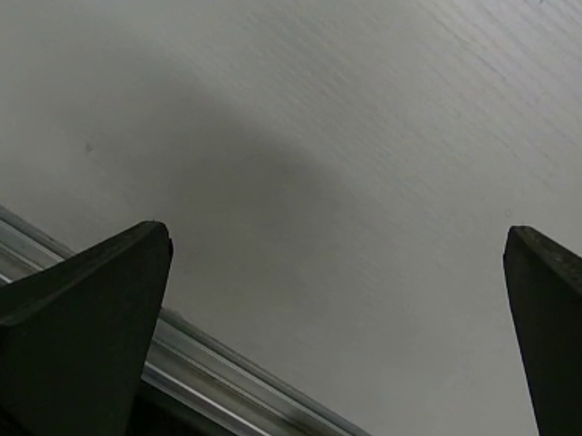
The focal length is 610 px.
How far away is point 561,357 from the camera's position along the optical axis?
0.11 meters

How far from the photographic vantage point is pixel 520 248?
0.440ft

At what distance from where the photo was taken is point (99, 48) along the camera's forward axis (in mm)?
253

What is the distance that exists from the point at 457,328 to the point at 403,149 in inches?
3.70

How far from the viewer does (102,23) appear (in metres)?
0.25

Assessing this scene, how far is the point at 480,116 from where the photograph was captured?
25.2 cm

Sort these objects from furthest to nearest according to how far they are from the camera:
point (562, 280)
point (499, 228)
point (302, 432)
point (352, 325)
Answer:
point (302, 432) → point (352, 325) → point (499, 228) → point (562, 280)

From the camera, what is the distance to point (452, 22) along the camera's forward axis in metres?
0.24

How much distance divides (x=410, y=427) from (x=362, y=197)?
0.13m

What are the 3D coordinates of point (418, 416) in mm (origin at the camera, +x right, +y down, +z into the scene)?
(65, 100, 310)

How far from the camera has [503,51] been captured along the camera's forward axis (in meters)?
0.24

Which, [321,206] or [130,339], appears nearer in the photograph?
[130,339]

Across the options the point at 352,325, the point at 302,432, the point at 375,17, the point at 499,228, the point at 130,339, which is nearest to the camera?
the point at 130,339

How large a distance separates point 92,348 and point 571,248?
0.23 metres

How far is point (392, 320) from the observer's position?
0.954 feet

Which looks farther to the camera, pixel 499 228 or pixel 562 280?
pixel 499 228

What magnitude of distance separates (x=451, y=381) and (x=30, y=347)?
0.25m

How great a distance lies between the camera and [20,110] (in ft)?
0.87

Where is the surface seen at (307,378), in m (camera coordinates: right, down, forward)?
(0.009, 0.078, 0.306)

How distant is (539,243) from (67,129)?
0.21 metres

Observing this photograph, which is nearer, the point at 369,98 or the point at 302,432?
the point at 369,98

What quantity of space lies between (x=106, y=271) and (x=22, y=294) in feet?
0.06

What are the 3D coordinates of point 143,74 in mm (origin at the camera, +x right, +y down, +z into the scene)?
(-61, -60, 255)
